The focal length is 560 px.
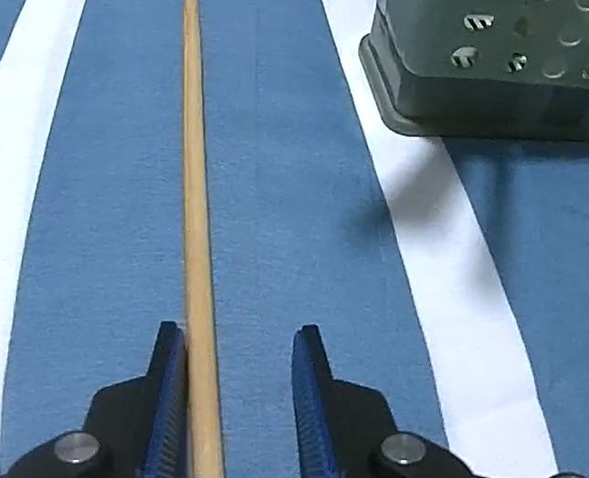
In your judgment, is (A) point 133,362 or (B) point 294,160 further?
(B) point 294,160

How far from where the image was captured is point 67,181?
157 mm

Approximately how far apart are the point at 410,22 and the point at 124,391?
0.137 m

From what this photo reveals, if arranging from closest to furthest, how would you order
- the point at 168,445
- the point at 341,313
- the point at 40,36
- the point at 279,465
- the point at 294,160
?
the point at 168,445
the point at 279,465
the point at 341,313
the point at 294,160
the point at 40,36

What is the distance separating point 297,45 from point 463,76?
0.070 metres

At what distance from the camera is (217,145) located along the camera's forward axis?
17.3cm

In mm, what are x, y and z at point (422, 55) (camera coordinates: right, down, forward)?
(41, -57, 166)

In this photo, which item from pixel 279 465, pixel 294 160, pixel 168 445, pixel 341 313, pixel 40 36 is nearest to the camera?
pixel 168 445

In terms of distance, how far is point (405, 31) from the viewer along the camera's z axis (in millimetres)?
171

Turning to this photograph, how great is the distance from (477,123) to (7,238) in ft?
0.516

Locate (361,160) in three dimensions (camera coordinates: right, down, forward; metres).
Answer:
(0.021, -0.025, 0.177)

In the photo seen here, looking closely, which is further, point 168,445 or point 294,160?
point 294,160

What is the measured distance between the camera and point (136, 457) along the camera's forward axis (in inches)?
3.03

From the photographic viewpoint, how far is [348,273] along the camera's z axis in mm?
151

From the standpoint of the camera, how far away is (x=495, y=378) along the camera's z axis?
13.7 centimetres

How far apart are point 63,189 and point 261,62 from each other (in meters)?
0.089

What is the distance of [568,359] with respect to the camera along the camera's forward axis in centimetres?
14.2

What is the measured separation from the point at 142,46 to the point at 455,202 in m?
0.128

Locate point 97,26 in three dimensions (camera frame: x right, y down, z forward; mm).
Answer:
(-78, -85, 204)

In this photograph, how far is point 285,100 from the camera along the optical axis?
18.9 centimetres

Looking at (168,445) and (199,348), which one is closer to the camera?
(168,445)

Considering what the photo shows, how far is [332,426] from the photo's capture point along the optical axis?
87 mm
